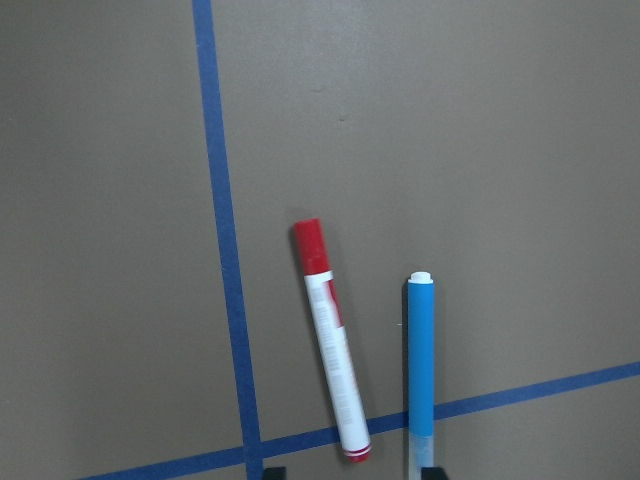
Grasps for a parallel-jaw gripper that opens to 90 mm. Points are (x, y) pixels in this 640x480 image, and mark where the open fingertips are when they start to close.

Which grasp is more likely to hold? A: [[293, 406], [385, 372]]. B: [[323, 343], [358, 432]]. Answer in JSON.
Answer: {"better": "A", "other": "too_narrow"}

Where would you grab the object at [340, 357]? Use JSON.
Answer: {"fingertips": [[299, 349], [359, 331]]}

